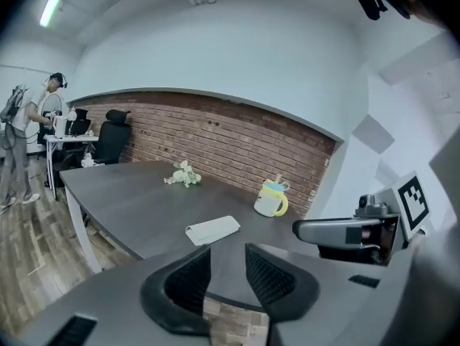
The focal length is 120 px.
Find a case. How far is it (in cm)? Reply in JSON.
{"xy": [212, 229], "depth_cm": 32.3}
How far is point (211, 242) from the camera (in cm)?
30.4
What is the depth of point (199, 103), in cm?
97.8
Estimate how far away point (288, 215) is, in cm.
68.4
